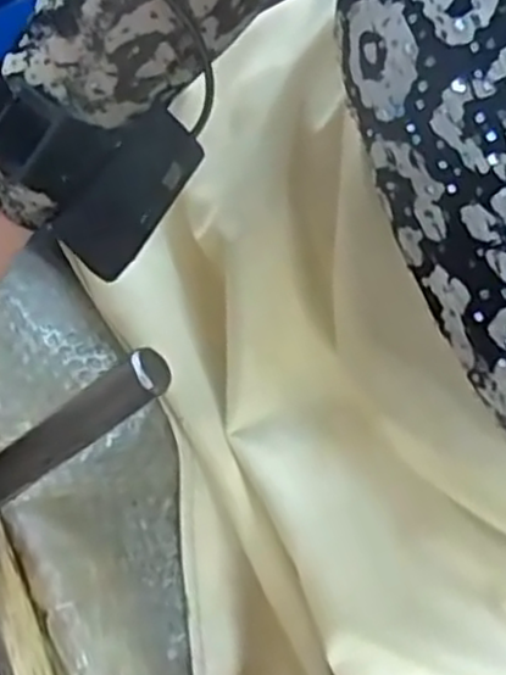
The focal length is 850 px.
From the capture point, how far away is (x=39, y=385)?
0.524 metres

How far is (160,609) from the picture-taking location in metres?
0.552

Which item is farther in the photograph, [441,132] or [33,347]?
[33,347]

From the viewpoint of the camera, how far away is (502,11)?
0.678 ft

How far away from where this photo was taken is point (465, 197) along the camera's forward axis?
0.228 metres

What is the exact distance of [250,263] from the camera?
51.1cm

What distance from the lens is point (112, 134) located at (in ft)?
1.141

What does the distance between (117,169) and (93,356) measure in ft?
0.729

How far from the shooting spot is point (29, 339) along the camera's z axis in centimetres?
54.6

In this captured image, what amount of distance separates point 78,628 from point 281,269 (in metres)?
0.227

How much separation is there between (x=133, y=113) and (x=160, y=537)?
29.2 cm

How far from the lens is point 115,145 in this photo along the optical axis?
0.350m

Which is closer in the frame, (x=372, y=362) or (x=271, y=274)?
(x=372, y=362)

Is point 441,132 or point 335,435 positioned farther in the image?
point 335,435

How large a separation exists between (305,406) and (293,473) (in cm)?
4.1

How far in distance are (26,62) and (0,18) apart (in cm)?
25.4

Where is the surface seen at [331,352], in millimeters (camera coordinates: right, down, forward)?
(47, 8, 547)

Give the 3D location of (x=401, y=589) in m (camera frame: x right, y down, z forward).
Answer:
(0.077, 0.130, 0.490)

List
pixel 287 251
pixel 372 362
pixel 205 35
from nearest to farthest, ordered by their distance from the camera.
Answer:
pixel 205 35
pixel 372 362
pixel 287 251

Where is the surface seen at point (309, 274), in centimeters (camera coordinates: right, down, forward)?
(3.4, -3.9, 52.9)

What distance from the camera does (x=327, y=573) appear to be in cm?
50.0

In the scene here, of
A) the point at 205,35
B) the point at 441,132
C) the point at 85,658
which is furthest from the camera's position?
the point at 85,658

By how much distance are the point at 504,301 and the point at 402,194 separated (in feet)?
0.134
